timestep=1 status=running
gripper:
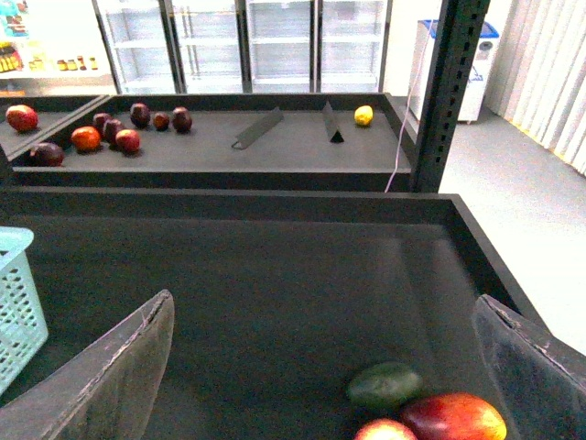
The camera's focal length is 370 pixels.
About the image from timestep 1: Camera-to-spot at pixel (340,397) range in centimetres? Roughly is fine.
50 cm
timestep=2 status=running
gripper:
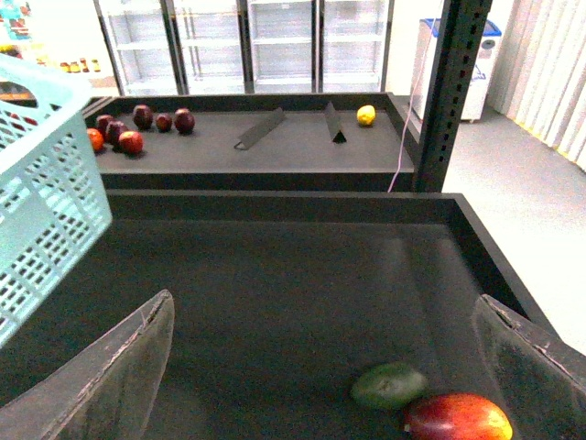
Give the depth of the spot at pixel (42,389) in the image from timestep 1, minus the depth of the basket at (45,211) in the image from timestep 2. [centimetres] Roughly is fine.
-28 cm
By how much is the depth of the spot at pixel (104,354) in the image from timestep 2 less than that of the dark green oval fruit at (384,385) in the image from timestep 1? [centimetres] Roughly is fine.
40 cm
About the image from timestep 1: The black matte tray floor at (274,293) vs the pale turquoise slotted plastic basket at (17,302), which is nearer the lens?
The pale turquoise slotted plastic basket
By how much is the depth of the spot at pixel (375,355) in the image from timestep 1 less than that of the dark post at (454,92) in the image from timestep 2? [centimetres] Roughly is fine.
16 cm
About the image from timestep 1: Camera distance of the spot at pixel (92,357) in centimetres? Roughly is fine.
7 cm
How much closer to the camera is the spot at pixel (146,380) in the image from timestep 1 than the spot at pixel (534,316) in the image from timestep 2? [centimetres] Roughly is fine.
44 cm
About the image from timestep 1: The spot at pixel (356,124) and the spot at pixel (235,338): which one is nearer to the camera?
The spot at pixel (235,338)
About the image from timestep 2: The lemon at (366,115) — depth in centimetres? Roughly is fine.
138 cm
